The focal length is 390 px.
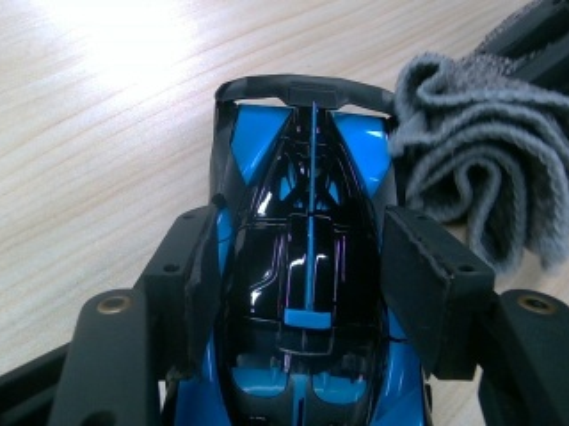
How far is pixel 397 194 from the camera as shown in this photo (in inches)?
4.46

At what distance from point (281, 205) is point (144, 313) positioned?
0.145 ft

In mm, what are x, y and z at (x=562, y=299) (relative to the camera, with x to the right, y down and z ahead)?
(99, 31, 142)

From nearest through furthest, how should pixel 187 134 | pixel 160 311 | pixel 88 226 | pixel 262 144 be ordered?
pixel 160 311
pixel 262 144
pixel 88 226
pixel 187 134

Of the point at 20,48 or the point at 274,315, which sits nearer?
the point at 274,315

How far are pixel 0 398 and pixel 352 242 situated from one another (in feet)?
0.239

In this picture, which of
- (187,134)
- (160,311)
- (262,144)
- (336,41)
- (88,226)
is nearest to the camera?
(160,311)

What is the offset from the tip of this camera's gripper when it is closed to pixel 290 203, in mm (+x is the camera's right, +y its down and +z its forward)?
(-2, -10, -18)

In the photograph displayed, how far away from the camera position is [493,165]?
127 mm

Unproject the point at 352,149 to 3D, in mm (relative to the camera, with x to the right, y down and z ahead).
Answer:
(20, -19, 115)

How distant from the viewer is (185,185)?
0.495ft

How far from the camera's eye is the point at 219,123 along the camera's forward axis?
117mm

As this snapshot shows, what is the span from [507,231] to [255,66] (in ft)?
0.431

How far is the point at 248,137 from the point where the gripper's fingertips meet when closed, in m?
0.033

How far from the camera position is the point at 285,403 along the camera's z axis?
0.079 meters

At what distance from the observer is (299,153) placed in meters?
0.107

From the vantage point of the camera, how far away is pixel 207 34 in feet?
0.650

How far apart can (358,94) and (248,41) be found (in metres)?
0.101

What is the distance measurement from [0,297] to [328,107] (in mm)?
123

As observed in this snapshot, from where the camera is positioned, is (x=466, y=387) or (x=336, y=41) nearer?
(x=466, y=387)

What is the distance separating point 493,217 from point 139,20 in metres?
0.192

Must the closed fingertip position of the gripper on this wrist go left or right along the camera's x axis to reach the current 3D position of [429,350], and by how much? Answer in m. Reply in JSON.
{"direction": "right", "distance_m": 0.024}

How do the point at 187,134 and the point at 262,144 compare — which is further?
the point at 187,134

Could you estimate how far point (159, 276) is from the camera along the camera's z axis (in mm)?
68

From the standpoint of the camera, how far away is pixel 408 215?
0.090 metres

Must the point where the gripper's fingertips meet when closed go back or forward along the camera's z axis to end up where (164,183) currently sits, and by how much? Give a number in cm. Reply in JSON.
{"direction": "forward", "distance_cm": 3.6}

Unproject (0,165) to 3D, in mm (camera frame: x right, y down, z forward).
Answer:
(-113, -19, 147)
